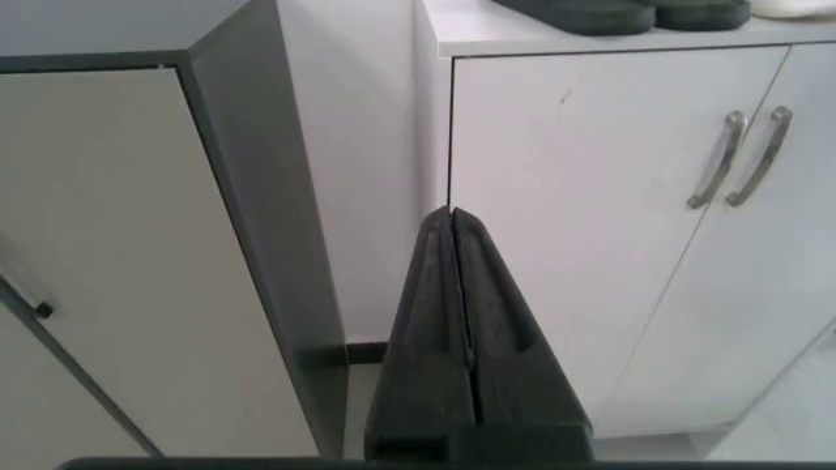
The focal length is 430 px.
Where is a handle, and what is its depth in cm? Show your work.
Position in the image: (781, 115)
Opposite edges: (735, 206), (788, 109)
Size in pixels = sqrt((788 - 735)^2 + (206 - 109)^2) = 111 px
True size ≈ 6.9 cm
Distance from the camera = focal length * true size / size in pixels = 430 * 6.9 / 111 = 26.7 cm
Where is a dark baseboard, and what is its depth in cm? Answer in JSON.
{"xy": [367, 353], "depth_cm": 72.4}
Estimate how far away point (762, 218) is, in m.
0.308
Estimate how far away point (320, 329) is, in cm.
53.3
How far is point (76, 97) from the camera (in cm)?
22.8
